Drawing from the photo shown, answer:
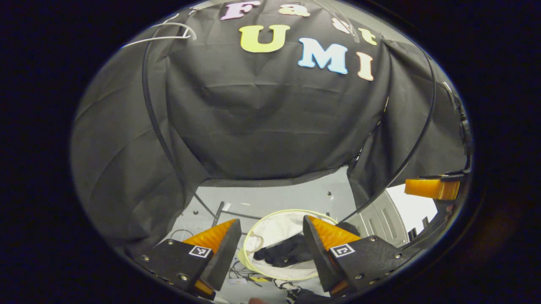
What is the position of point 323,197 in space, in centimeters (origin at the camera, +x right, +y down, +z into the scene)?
(44.5, 41.4, 102.4)

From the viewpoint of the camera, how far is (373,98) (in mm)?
610

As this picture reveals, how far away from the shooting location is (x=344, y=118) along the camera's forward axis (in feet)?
2.644

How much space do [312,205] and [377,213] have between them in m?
0.627

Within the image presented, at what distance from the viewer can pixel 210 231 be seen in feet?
0.335

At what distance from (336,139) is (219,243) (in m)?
1.030

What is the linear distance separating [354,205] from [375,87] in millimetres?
1063

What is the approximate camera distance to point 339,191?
1054mm

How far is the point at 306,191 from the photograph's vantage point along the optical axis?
1073mm

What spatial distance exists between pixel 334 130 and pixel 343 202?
694 mm

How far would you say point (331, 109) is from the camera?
75.8 cm

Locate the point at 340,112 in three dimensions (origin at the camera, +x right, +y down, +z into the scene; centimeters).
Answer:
(46.2, -31.3, 77.6)

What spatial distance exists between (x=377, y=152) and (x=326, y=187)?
0.568 m

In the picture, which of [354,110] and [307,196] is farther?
[307,196]

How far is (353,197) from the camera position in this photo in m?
0.995

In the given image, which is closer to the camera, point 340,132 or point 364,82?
point 364,82

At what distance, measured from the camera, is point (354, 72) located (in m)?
0.546

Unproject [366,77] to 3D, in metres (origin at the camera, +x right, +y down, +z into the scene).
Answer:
(0.596, -0.542, 0.545)

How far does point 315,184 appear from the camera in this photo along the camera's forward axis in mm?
1123

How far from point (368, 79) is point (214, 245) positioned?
102.4 cm
